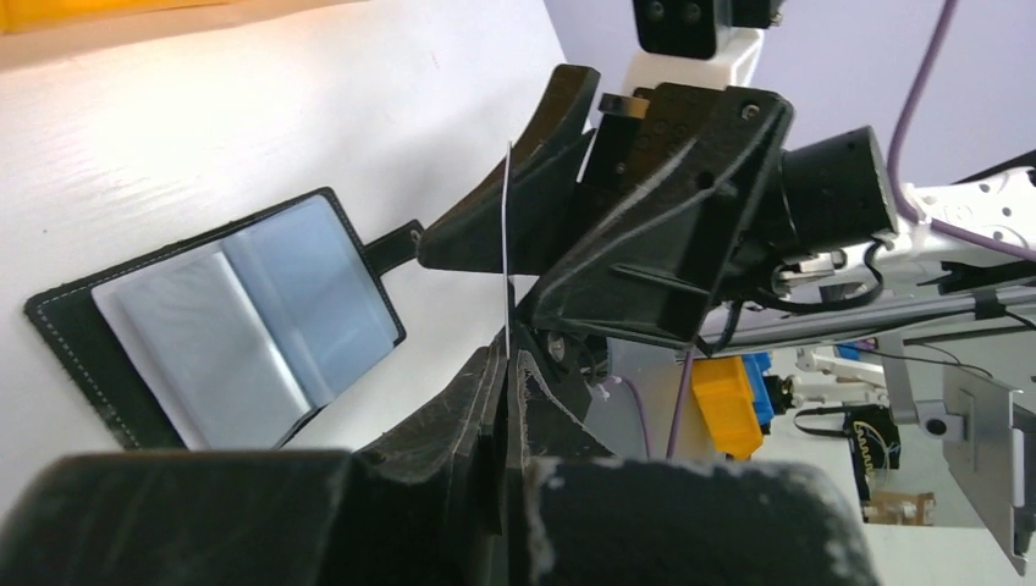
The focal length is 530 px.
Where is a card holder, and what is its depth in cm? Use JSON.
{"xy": [214, 336], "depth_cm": 22.7}
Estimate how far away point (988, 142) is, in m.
0.601
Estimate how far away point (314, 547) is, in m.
0.031
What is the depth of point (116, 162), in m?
0.219
